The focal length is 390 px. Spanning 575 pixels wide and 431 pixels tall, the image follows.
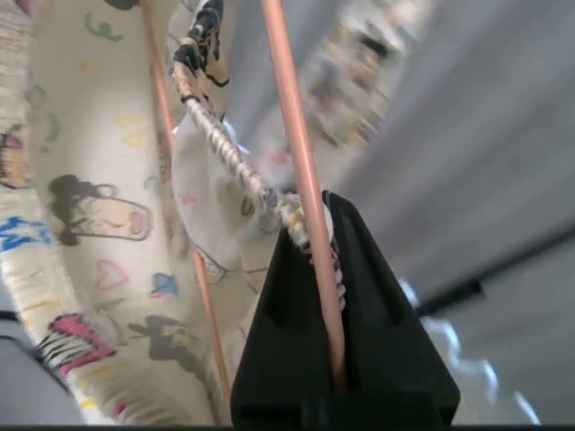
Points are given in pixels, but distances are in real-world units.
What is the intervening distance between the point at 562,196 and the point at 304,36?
2.677 feet

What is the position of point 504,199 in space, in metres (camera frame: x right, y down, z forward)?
(0.586, -0.043, 1.044)

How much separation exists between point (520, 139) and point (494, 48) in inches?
8.93

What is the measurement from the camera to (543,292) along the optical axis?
1.168 metres

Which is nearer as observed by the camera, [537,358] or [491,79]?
[491,79]

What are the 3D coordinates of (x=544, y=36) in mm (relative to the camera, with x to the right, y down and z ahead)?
(540, -376, 808)

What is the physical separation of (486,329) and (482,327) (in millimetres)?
18

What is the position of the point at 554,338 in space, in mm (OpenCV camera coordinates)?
(866, 400, 1249)

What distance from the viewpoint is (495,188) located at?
1039 millimetres

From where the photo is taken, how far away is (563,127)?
87.6 cm

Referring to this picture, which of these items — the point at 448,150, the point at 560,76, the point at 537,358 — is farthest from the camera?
the point at 537,358

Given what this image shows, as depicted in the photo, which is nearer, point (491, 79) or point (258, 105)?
point (491, 79)

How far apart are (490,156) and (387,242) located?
45.9 centimetres

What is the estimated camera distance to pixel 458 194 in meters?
1.104

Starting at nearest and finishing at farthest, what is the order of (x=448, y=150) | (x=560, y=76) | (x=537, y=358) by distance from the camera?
(x=560, y=76)
(x=448, y=150)
(x=537, y=358)

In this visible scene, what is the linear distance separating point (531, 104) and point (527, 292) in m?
0.612

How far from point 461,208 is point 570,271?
0.345 meters

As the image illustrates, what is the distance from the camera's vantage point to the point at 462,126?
0.989 metres

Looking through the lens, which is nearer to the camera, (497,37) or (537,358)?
(497,37)

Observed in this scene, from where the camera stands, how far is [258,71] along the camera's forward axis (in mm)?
1286

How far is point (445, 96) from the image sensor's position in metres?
0.978

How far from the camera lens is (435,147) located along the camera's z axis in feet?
3.481

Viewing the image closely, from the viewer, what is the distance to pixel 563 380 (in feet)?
4.344
